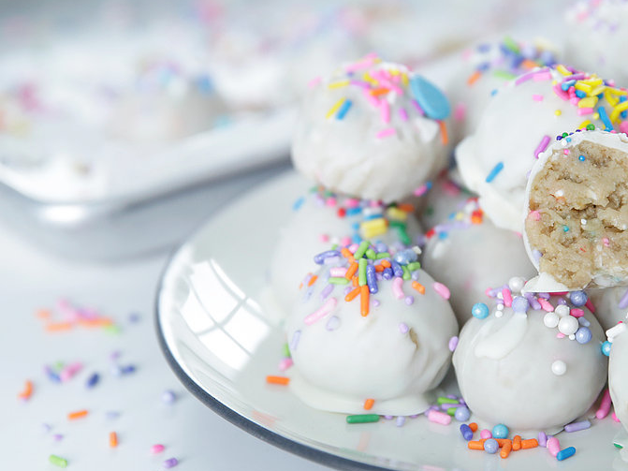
1. I need the length of the white chocolate truffle at (537, 127). Reply in plain English.
It's about 3.6 centimeters long.
2. How far does the camera sit from the white chocolate truffle at (537, 127)? Reply in plain English.
Roughly 25.4 centimeters from the viewpoint.
3. what depth is the cookie dough filling at (608, 213) at
Reply in plain English.
It's about 23.7 centimeters away.
